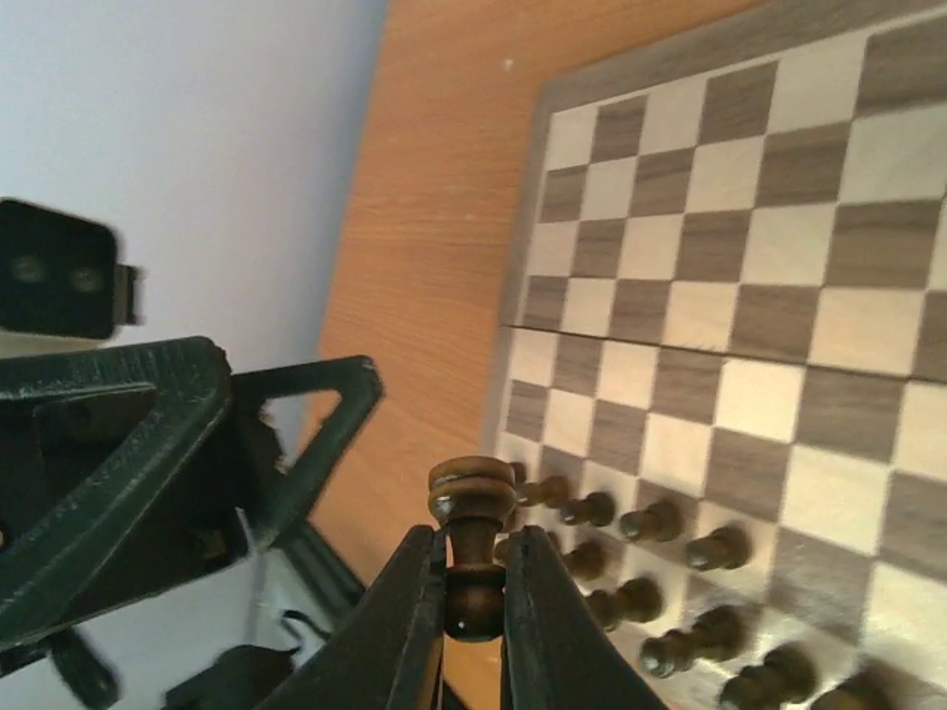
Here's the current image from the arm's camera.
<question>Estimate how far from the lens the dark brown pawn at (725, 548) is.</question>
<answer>Maybe 20.7 centimeters.</answer>
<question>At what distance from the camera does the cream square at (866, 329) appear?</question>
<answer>The cream square at (866, 329) sits about 19.0 centimeters away.</answer>
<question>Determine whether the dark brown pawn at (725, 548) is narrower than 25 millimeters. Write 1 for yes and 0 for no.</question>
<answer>1</answer>
